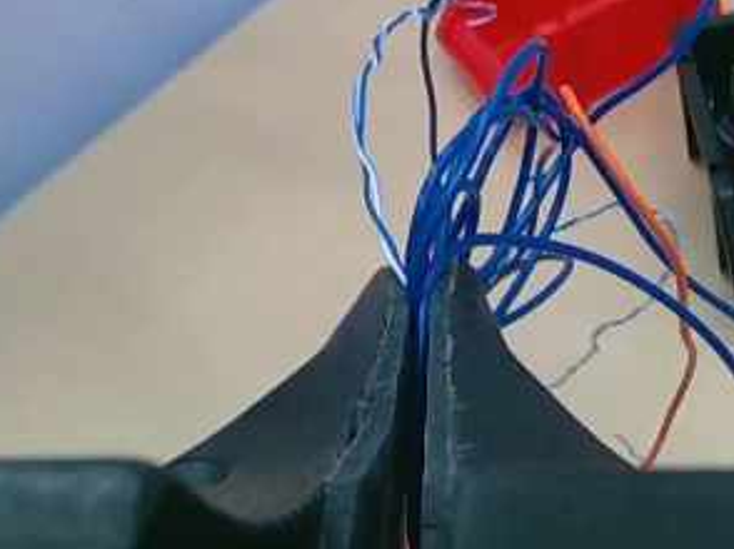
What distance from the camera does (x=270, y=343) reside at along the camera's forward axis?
60.0cm

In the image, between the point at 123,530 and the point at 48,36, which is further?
the point at 48,36

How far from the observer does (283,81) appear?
773 millimetres

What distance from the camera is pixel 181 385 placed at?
1.977 ft

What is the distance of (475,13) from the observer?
68.4 cm

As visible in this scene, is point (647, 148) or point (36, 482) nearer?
point (36, 482)

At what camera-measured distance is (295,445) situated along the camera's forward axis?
0.084 m

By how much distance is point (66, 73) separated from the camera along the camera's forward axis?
818mm

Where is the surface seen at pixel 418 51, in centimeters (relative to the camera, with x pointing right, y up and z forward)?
(3.9, 17.1, 74.5)

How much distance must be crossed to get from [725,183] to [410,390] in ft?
1.309

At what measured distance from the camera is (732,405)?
474mm

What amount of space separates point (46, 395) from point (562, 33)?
0.385m

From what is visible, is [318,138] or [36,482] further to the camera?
[318,138]

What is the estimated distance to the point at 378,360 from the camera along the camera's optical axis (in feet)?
0.345

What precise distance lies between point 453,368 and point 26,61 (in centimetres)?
76.5

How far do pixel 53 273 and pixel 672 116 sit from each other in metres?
0.434

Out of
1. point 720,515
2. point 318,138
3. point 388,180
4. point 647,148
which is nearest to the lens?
point 720,515

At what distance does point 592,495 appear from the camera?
3.4cm

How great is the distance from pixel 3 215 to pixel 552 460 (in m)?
0.759

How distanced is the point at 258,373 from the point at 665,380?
0.232m

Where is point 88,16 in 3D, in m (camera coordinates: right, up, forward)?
(-0.226, 0.211, 0.809)

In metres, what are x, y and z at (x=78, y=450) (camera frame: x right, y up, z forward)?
(-0.163, -0.099, 0.596)

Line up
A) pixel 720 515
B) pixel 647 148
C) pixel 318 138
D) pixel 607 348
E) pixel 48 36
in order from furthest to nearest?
pixel 48 36 > pixel 318 138 > pixel 647 148 > pixel 607 348 > pixel 720 515
